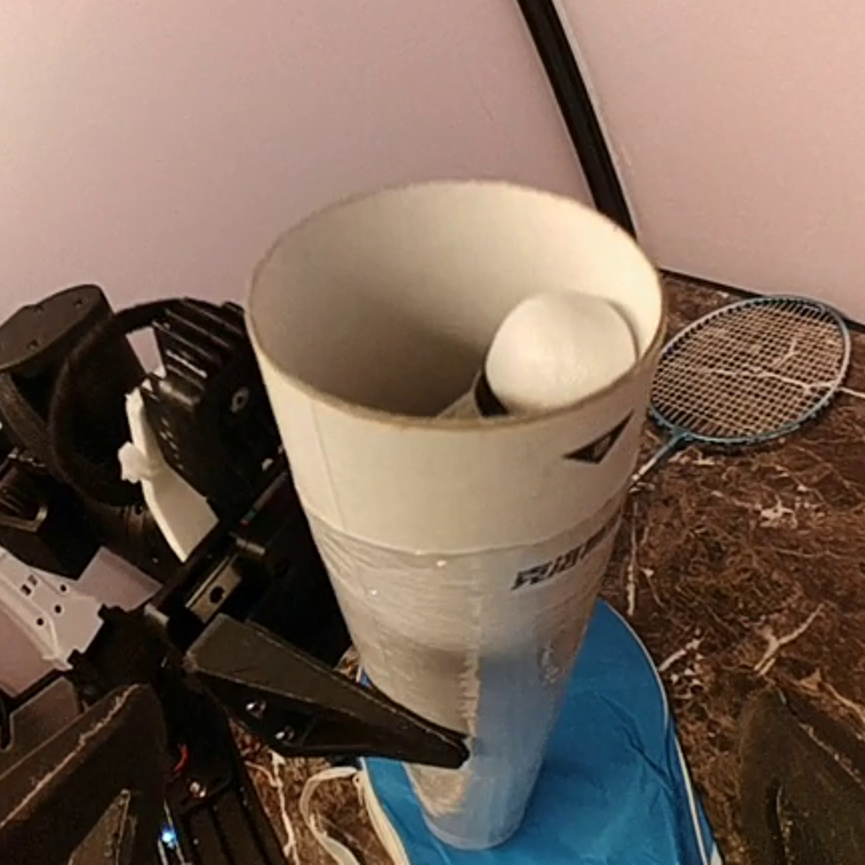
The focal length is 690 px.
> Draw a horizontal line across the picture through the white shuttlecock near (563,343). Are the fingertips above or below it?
below
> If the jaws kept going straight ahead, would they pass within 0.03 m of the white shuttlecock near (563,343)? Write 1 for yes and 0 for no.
0
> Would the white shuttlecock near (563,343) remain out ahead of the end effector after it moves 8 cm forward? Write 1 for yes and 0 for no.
0
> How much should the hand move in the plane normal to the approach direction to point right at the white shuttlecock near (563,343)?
0.017 m to the right, then 0.048 m up
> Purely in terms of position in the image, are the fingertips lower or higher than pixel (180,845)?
higher
